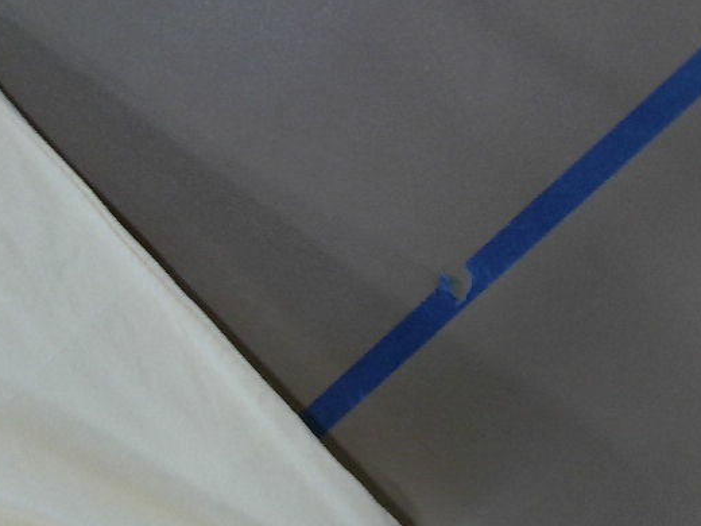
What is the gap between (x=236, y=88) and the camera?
8.00 inches

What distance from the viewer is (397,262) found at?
195 millimetres

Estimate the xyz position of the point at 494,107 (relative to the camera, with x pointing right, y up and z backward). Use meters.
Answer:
(0.044, 0.047, -0.188)

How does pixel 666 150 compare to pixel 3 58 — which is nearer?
pixel 666 150

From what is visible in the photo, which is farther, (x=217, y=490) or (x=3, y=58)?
(x=3, y=58)

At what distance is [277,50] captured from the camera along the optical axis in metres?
0.20

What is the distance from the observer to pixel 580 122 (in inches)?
7.22

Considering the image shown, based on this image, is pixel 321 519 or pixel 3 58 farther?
pixel 3 58

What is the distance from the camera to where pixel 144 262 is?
0.21 meters

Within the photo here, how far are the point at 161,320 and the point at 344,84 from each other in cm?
9.6

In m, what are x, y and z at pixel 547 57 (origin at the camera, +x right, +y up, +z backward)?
(0.059, 0.061, -0.184)

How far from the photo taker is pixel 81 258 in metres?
0.21

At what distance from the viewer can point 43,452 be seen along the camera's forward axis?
209 mm

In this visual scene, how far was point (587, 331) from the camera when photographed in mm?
185

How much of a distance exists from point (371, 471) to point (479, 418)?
39 millimetres

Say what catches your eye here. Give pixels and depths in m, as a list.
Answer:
- shirt (101, 416): 0.206 m

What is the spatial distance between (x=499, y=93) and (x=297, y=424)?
0.12 m
